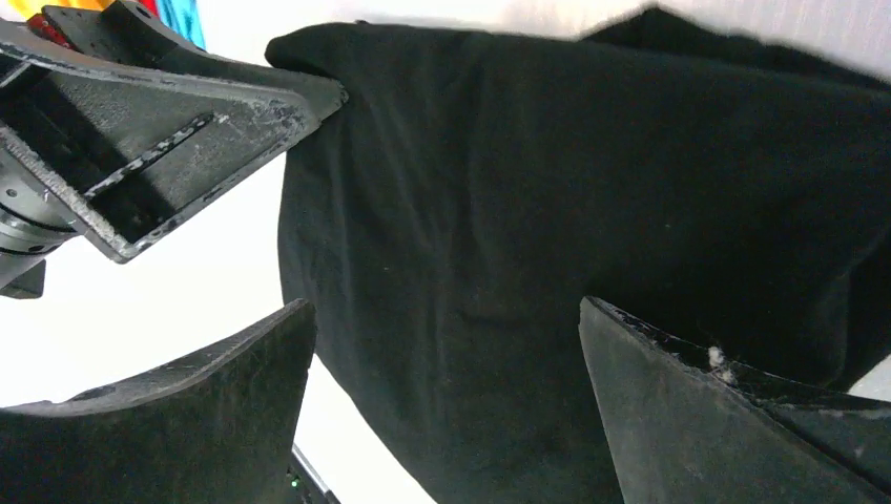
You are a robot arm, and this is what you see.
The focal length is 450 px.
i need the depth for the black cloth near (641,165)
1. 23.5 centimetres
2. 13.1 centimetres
2. 13.1 centimetres
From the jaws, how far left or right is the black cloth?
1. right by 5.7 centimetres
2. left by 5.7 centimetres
1. right by 5.7 centimetres
